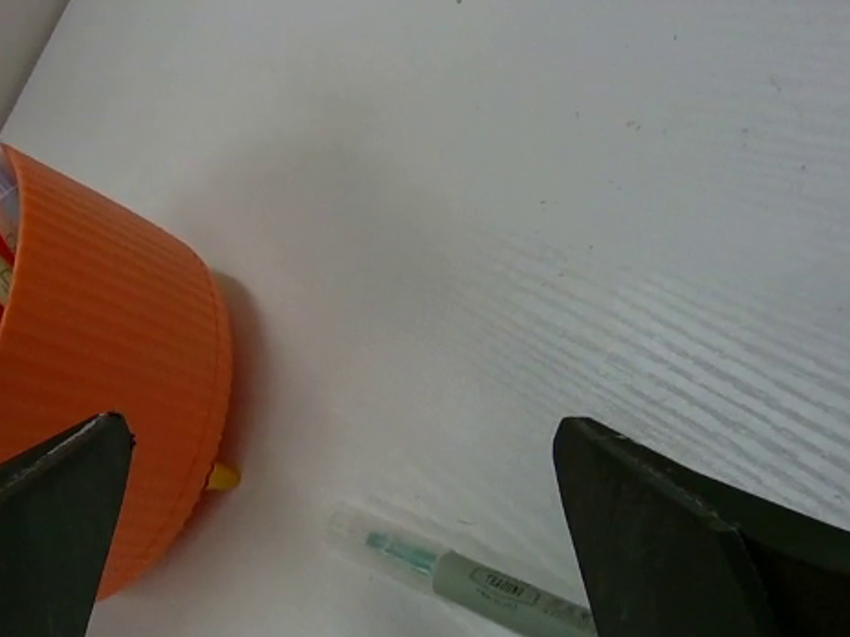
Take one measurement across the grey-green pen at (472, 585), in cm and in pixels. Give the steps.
True span: about 1.1 cm
Endpoints: (463, 606), (482, 564)
Span in the image = sqrt((482 - 463)^2 + (606 - 564)^2) = 46 px
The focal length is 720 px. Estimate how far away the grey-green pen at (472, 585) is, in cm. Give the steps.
Distance = focal length * true span / span in the image = 720 * 1.1 / 46 = 17.2 cm
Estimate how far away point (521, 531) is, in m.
0.174
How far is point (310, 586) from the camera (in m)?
0.210
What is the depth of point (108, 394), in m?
0.198
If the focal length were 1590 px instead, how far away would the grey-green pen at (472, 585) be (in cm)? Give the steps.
Distance = focal length * true span / span in the image = 1590 * 1.1 / 46 = 38.0 cm
